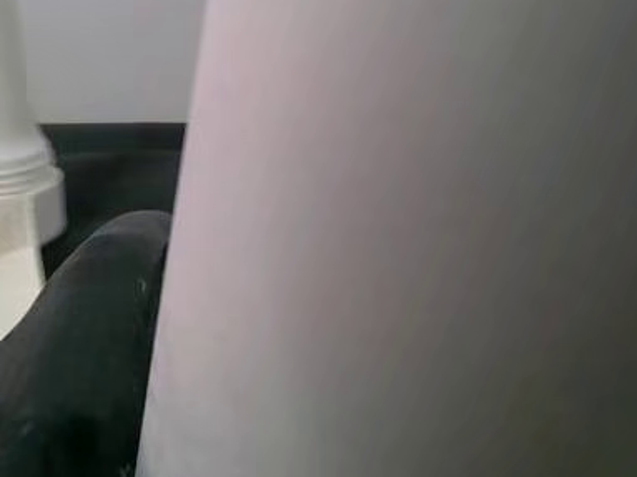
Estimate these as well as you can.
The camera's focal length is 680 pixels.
the spot at pixel (125, 261) or the spot at pixel (571, 54) in front	The spot at pixel (571, 54)
depth reading for the spot at pixel (556, 429)	6.3 cm
the spot at pixel (348, 351) range from camera	6.2 cm
est. distance the spot at pixel (270, 381) to the spot at pixel (556, 429)	2.5 cm
the spot at pixel (270, 381) range from camera	6.5 cm
